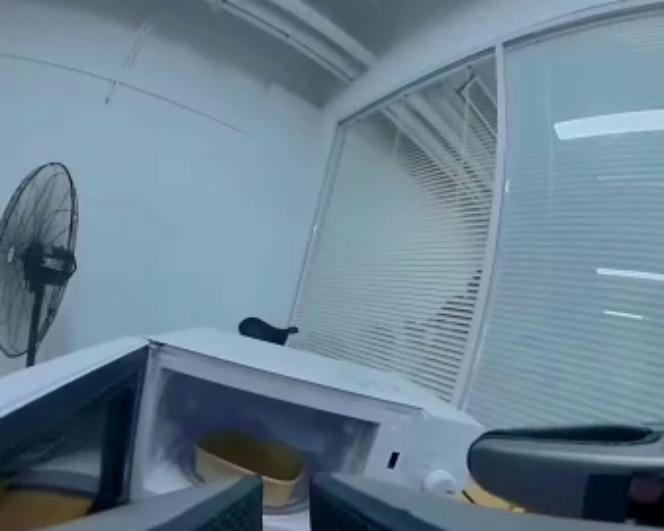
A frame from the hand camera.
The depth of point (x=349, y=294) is 57.4 in.
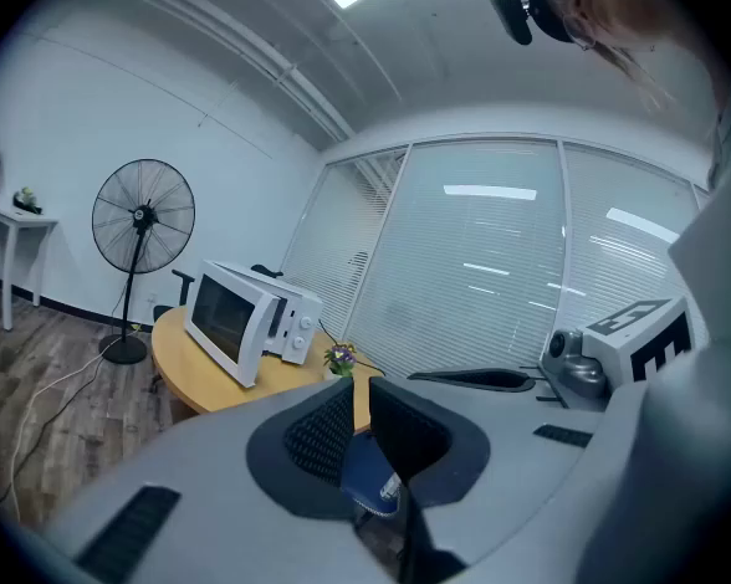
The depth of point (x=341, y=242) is 59.2 in.
